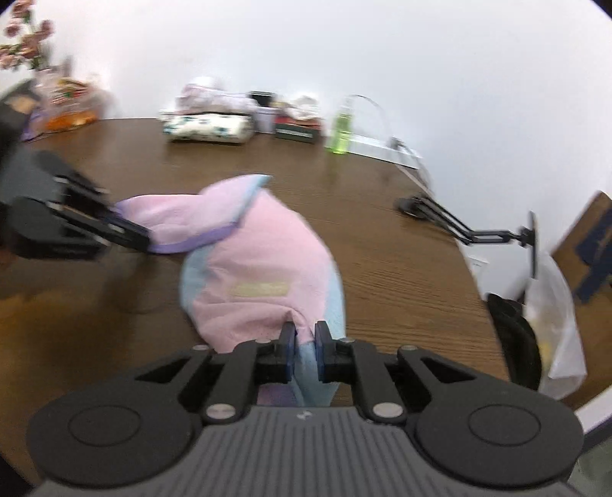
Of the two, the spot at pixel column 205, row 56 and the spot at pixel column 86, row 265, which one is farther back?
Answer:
spot at pixel column 205, row 56
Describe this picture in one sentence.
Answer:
A black gripper reaches toward a loosely folded pink and blue cloth on a brown table, with another gripper at the left and various small items along the white wall behind.
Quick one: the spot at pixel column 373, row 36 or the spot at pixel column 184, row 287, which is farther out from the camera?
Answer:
spot at pixel column 373, row 36
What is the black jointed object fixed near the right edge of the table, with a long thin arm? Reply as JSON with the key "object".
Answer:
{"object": "folding arm or stand"}
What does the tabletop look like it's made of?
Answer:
Wood or wood-effect board
